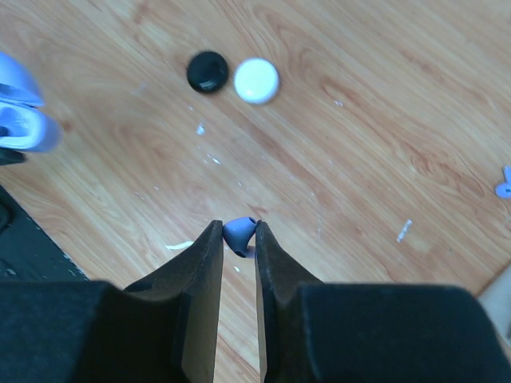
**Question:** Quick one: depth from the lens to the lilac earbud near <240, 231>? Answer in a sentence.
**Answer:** The camera is 0.134 metres from the lilac earbud near <240, 231>.

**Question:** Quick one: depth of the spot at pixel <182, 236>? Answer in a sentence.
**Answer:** The camera is 0.362 metres from the spot at pixel <182, 236>.

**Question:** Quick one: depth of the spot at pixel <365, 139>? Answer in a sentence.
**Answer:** The camera is 0.341 metres from the spot at pixel <365, 139>.

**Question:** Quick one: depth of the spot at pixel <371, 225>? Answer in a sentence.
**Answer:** The camera is 0.336 metres from the spot at pixel <371, 225>.

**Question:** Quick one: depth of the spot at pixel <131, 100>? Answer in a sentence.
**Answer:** The camera is 0.377 metres from the spot at pixel <131, 100>.

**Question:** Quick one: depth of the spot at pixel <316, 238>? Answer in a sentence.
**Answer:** The camera is 0.343 metres from the spot at pixel <316, 238>.

